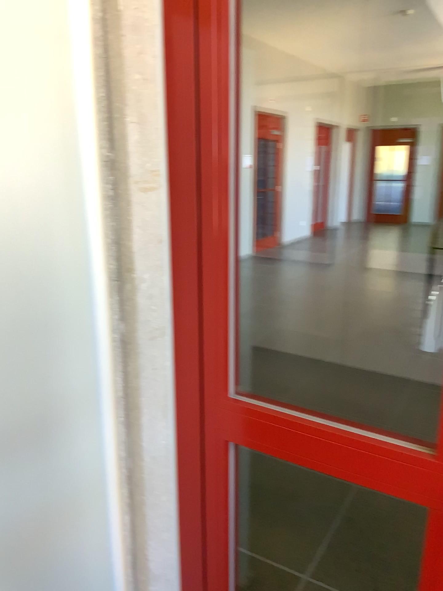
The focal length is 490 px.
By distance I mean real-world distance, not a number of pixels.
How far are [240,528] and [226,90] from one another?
193 cm

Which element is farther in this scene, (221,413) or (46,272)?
(221,413)

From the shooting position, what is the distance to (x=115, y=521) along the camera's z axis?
1160 millimetres

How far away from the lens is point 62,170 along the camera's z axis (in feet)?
3.03

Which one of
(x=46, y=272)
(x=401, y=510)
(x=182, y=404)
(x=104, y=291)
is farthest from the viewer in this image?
(x=401, y=510)

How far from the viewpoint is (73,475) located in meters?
1.06

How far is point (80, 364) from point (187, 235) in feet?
1.15

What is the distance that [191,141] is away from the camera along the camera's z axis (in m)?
0.93

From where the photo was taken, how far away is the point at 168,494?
1150 mm

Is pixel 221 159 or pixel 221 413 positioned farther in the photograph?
pixel 221 413

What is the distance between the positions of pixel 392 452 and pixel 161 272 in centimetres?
54

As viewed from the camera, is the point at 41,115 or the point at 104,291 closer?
the point at 41,115

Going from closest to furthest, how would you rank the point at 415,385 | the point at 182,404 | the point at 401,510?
the point at 182,404 → the point at 401,510 → the point at 415,385

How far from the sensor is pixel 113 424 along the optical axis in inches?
42.4

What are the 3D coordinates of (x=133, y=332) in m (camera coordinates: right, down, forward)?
(-0.18, 0.09, 1.02)

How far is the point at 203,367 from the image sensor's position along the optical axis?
1.04 m

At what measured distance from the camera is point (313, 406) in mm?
3357

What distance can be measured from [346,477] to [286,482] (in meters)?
1.67

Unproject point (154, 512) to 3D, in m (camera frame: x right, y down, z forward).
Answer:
(-0.15, 0.52, 1.14)

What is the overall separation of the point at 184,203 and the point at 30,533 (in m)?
0.73

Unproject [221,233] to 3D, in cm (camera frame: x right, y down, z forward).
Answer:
(0, -11, 94)

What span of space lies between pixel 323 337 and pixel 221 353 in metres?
3.73

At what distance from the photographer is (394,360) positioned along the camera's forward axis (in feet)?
13.1
